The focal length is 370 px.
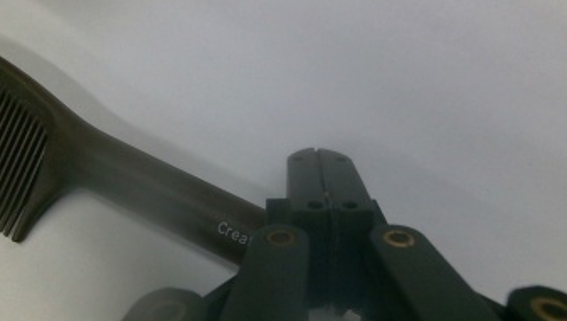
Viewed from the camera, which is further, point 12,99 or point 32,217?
point 32,217

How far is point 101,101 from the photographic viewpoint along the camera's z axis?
0.135m

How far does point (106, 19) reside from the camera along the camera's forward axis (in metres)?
0.146

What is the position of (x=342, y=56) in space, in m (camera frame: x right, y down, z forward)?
(0.023, -0.040, 0.140)

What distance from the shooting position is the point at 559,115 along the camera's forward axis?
5.21 inches

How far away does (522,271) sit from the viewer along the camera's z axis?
11.7 cm

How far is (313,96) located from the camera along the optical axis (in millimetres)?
136

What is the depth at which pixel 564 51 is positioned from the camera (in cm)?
14.0

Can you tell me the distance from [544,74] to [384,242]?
116 mm

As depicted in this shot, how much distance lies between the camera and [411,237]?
0.069 metres

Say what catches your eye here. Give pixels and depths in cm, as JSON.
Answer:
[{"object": "comb", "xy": [4, 148], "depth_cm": 10.1}]

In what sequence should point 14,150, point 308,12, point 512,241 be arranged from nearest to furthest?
point 14,150
point 512,241
point 308,12

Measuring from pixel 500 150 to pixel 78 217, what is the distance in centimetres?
14.8

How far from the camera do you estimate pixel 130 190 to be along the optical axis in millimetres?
93

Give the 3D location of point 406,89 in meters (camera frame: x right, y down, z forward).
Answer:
(0.046, -0.026, 0.136)

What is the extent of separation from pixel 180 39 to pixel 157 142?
43 millimetres

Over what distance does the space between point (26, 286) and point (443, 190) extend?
0.141 metres

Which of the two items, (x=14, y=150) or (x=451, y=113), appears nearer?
(x=14, y=150)
